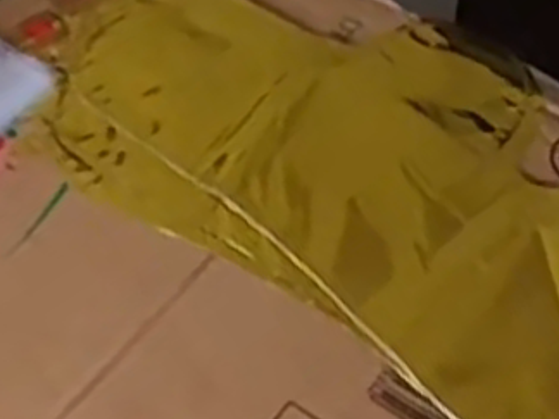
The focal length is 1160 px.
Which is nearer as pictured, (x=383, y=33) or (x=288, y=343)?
(x=288, y=343)

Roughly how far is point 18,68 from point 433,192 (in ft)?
0.79

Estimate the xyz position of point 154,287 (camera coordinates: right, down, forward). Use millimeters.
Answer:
(-59, 37, 569)

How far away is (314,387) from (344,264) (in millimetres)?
65

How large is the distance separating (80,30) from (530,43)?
0.92 m

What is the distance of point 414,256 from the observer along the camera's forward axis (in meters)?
0.57

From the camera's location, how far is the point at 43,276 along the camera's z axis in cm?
57.8

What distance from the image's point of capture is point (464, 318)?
551mm

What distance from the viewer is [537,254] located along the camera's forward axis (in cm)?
57.0

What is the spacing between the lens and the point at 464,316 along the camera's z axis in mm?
551

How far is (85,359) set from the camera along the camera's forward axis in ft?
1.79

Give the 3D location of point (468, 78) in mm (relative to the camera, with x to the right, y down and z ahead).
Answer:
(107, -74, 647)

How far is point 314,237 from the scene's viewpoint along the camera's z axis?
0.57 meters

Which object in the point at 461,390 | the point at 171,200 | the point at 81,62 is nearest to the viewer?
the point at 461,390

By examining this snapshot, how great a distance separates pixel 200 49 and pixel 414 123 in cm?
13.7

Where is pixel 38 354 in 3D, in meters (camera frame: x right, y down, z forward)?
(-0.109, 0.066, 0.550)

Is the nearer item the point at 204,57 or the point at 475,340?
the point at 475,340

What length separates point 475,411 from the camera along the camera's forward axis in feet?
1.73

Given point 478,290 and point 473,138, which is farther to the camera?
point 473,138

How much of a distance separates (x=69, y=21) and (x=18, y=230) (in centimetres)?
14.4

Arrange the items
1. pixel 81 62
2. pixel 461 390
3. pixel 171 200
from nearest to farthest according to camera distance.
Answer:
pixel 461 390, pixel 171 200, pixel 81 62

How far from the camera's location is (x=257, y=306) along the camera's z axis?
55.8cm

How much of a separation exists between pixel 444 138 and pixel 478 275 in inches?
3.38
